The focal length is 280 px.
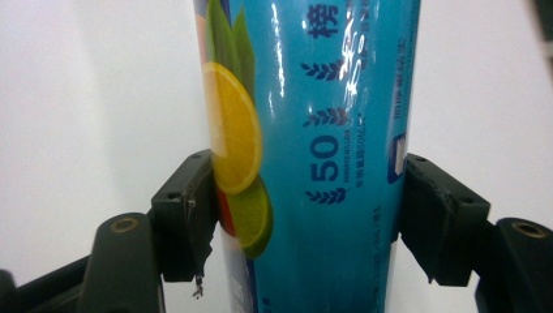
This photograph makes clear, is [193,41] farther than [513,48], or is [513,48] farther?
[513,48]

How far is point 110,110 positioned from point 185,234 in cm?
14.2

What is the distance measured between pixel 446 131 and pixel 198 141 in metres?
0.205

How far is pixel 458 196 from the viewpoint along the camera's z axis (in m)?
0.069

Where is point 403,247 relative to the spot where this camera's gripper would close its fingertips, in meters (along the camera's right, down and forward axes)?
(0.091, 0.062, 0.108)

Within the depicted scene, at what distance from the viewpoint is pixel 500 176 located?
252 millimetres

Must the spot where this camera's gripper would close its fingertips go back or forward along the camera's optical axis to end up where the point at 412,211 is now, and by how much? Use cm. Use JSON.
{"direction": "back", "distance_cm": 3.0}

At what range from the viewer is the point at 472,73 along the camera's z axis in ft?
0.841

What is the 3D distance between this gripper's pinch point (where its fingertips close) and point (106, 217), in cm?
12.6

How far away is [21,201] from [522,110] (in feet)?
1.312

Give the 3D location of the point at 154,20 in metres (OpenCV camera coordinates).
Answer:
(-0.080, -0.091, 0.187)

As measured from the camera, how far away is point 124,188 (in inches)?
6.75

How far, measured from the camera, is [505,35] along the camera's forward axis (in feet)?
0.894

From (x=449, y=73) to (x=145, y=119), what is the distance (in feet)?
0.826

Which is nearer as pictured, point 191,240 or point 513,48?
point 191,240

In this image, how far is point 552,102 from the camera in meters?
0.280

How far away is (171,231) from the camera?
6.8 cm

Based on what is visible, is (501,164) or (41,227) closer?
(41,227)

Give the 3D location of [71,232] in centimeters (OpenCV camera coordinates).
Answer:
(-11.8, 4.4, 16.2)

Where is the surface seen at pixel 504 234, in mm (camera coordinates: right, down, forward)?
(50, 17, 61)

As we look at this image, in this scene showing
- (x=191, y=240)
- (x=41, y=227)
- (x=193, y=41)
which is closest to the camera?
(x=191, y=240)

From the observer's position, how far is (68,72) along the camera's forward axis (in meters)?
0.170

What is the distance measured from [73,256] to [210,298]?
0.083 metres

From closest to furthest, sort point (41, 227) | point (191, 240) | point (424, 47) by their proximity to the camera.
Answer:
point (191, 240), point (41, 227), point (424, 47)

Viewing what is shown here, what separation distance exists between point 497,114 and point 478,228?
25.4 centimetres

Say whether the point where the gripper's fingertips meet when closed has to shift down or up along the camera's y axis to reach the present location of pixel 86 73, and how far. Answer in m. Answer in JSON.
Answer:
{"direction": "up", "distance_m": 0.060}

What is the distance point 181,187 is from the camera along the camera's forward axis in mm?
71
